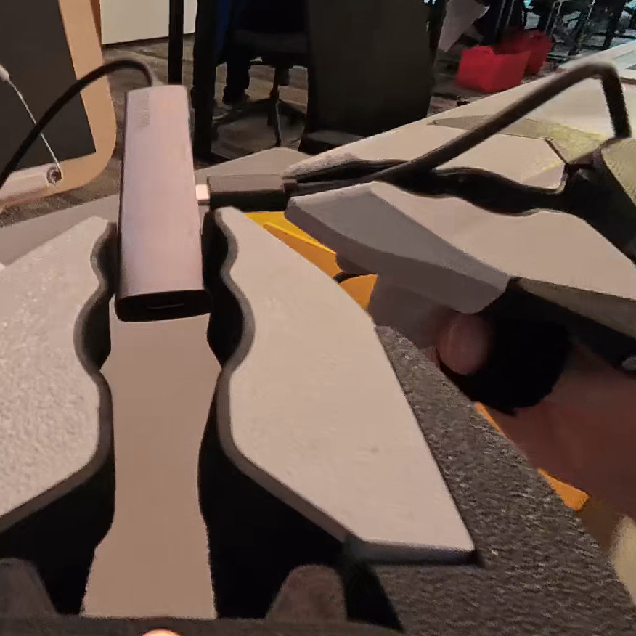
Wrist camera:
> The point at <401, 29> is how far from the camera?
around 61.6 inches
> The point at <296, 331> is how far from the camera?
around 3.8 inches
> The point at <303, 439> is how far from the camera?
around 3.1 inches
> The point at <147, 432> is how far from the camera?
around 14.9 inches
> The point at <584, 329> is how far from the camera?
around 6.5 inches
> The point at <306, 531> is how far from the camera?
around 2.7 inches
